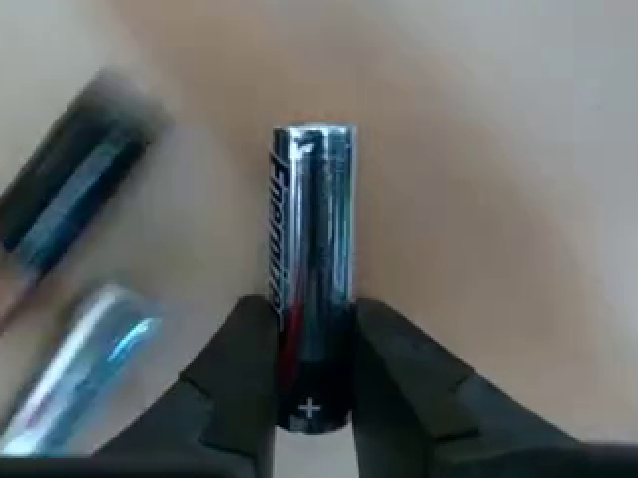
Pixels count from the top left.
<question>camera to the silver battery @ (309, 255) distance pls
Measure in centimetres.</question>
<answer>9.3 cm</answer>
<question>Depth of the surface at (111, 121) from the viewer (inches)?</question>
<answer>3.8 in</answer>
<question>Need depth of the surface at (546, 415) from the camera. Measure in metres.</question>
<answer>0.124 m</answer>
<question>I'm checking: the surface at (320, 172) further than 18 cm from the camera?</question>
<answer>no</answer>
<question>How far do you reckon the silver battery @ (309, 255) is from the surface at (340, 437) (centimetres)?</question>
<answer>4.3 cm</answer>
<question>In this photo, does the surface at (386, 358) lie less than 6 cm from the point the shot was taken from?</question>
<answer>no</answer>
